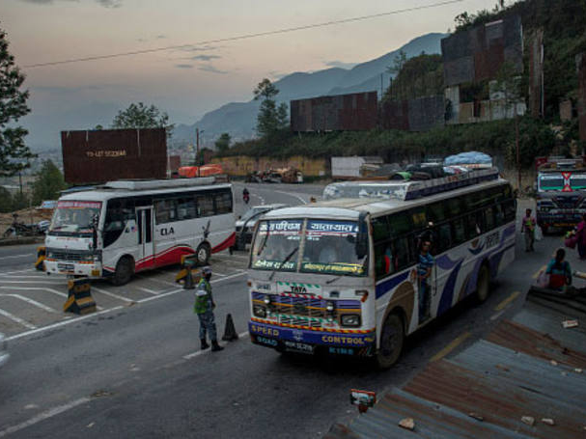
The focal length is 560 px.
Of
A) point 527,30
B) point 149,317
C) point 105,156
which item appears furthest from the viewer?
point 527,30

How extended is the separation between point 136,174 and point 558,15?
50.9m

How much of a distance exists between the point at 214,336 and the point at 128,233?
790cm

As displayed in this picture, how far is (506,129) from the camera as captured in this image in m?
51.1

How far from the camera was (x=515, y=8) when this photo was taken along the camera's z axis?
73.4 metres

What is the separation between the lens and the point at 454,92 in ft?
207

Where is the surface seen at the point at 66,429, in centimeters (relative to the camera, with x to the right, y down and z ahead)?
(-308, 286, 760)

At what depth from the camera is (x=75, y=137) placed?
150 ft

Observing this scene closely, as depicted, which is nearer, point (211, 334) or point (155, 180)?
point (211, 334)

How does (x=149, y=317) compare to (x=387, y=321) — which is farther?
(x=149, y=317)

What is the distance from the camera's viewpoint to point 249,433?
23.7ft

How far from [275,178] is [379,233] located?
223ft

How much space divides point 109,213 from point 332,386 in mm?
10424

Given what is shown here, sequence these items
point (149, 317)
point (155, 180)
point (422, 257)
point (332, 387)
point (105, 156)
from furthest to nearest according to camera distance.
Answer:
1. point (105, 156)
2. point (155, 180)
3. point (149, 317)
4. point (422, 257)
5. point (332, 387)

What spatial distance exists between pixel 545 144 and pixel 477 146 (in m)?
8.58

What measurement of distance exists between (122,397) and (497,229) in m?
10.6

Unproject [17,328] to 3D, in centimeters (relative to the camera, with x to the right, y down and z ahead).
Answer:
(-648, 257, 1318)

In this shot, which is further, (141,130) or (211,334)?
(141,130)

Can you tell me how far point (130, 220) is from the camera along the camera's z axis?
57.5 ft

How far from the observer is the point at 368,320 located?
27.9 ft

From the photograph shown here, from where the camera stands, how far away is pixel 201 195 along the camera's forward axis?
20431mm

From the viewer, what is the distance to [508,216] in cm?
1605

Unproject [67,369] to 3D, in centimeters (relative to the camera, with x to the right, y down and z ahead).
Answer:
(-413, 274, 1023)
